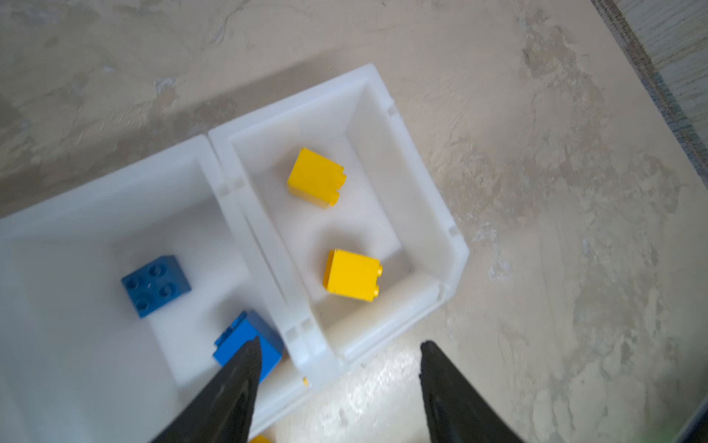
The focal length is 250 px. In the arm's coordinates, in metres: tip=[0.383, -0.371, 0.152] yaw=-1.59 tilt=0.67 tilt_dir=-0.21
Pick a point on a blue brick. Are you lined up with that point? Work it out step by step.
Blue brick: pixel (156, 283)
Spot straight below the gripper: (325, 323)
Error right in the picture ~ -0.121 m
Error up in the picture ~ 0.020 m
Picture right, in the arm's axes = (cos(yaw), sin(yaw)) = (cos(-1.59), sin(-1.59)) = (-0.019, -1.000)
Picture up, in the arm's axes = (-sin(yaw), cos(yaw)) = (1.000, -0.019)
Move = error right * picture right + error up * picture up = -0.121 * (-0.019, -1.000) + 0.020 * (1.000, -0.019) = (0.022, 0.121) m
Goal = tip + move = (0.383, -0.371) + (0.022, 0.121) = (0.405, -0.250) m
Length of the move = sqrt(0.022**2 + 0.121**2) = 0.123 m
Lined up (within 0.02 m)? 0.123 >= 0.02, so no
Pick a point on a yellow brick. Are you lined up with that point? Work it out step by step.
Yellow brick: pixel (318, 177)
Spot straight below the gripper: (325, 323)
Error right in the picture ~ -0.004 m
Error up in the picture ~ 0.098 m
Picture right, in the arm's axes = (cos(yaw), sin(yaw)) = (cos(-1.59), sin(-1.59)) = (-0.019, -1.000)
Picture up, in the arm's axes = (-sin(yaw), cos(yaw)) = (1.000, -0.019)
Move = error right * picture right + error up * picture up = -0.004 * (-0.019, -1.000) + 0.098 * (1.000, -0.019) = (0.098, 0.002) m
Goal = tip + move = (0.383, -0.371) + (0.098, 0.002) = (0.481, -0.369) m
Length of the move = sqrt(0.098**2 + 0.002**2) = 0.098 m
Lined up (within 0.02 m)? 0.098 >= 0.02, so no
